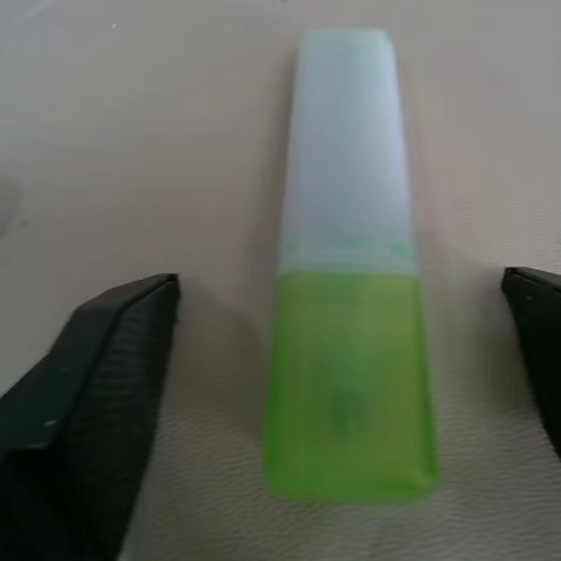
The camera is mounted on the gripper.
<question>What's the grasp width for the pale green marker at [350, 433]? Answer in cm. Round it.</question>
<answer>Around 2 cm</answer>
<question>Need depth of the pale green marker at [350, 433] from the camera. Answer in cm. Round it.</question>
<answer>Around 7 cm</answer>
